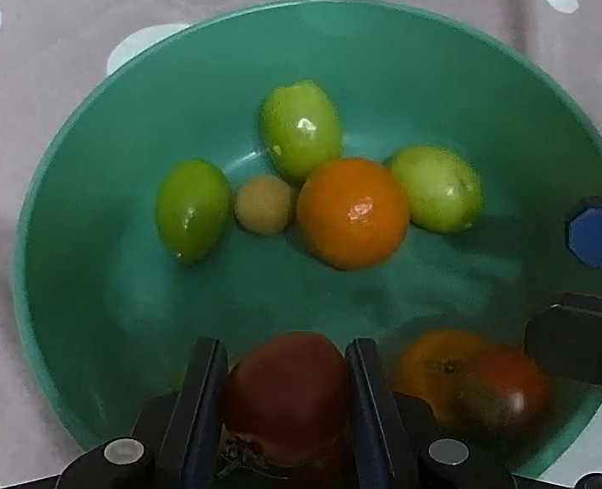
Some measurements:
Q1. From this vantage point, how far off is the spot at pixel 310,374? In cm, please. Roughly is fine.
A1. approximately 11 cm

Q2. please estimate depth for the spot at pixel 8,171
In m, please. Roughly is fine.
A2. approximately 0.27 m

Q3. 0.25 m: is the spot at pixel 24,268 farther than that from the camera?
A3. nope

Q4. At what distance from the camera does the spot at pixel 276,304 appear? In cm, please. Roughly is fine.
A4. approximately 22 cm

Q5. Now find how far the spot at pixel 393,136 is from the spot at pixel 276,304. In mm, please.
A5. approximately 98 mm

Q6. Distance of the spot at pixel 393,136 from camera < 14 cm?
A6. nope

